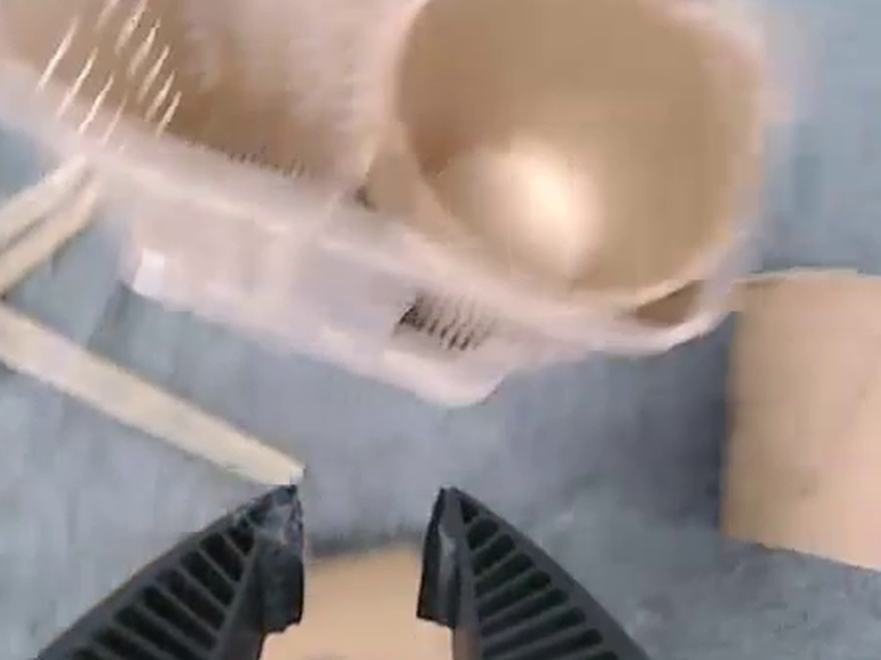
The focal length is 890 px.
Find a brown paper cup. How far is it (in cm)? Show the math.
Location: (846, 359)
Edges: (801, 551), (864, 276)
Apparent span = √((864 - 801)² + (551 - 276)²) = 282 px
Physical span ≈ 8.5 cm
Distance = focal length · physical span / apparent span = 890 · 8.5 / 282 = 26.8 cm
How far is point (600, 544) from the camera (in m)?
0.314
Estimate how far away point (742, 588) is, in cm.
31.7
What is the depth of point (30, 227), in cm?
31.2
